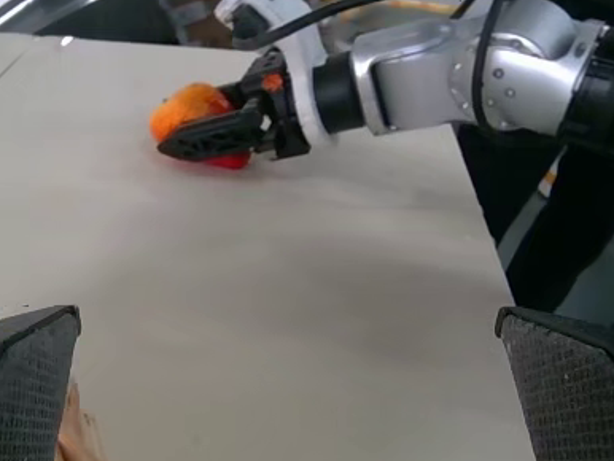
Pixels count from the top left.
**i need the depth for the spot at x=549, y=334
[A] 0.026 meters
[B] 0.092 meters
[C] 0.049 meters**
[B] 0.092 meters

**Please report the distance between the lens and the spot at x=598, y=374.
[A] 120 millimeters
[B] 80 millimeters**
[B] 80 millimeters

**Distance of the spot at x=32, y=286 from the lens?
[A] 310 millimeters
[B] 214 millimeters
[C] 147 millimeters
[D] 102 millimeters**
[A] 310 millimeters

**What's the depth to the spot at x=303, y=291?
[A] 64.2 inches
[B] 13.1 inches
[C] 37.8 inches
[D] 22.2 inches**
[B] 13.1 inches

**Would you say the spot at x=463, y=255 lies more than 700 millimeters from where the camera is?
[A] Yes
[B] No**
[B] No

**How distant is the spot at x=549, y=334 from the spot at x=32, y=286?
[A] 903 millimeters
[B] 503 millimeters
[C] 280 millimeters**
[C] 280 millimeters

